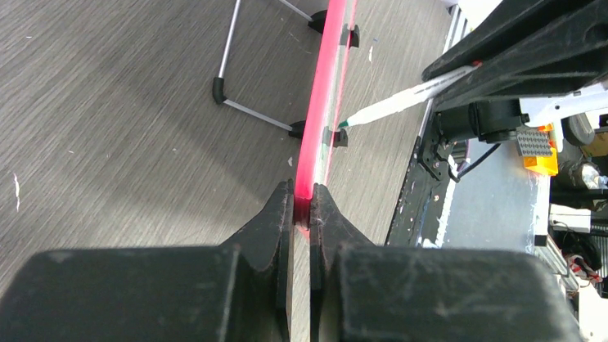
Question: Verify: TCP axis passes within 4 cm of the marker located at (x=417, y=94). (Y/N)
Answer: N

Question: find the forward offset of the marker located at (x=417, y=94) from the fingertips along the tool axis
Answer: roughly 2.5 in

